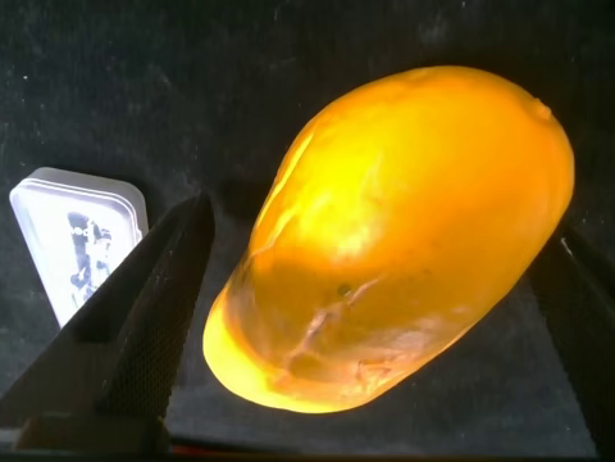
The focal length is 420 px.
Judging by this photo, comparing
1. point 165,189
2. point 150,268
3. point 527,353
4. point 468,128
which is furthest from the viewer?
point 527,353

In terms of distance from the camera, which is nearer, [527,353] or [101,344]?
[101,344]

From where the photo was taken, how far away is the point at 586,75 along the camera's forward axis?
0.091m

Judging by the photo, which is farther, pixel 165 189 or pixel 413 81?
pixel 165 189

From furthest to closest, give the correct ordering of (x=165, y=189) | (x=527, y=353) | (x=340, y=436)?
(x=340, y=436)
(x=527, y=353)
(x=165, y=189)

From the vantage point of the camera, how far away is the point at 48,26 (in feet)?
0.335

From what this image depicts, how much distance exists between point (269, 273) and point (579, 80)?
3.30 inches

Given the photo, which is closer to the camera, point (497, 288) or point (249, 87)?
point (497, 288)

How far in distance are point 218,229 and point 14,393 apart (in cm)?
7.5

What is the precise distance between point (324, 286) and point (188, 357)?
13.0cm

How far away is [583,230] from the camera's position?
0.118 m

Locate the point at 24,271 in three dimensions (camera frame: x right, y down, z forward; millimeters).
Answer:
(-109, 16, 166)

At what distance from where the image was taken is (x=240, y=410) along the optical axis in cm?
21.6

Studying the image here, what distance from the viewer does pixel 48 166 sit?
131 mm

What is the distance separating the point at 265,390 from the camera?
111 millimetres

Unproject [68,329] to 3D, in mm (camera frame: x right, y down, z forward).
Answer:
(-45, 18, 80)

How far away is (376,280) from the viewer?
0.262 ft

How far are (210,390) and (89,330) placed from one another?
0.141 metres

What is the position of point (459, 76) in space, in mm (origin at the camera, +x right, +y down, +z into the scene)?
(29, -29, 78)

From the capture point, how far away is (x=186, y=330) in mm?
107

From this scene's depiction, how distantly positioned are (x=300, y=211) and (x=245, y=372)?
5.3cm

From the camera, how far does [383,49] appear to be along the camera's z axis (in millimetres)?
94

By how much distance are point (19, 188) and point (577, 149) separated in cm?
15.7
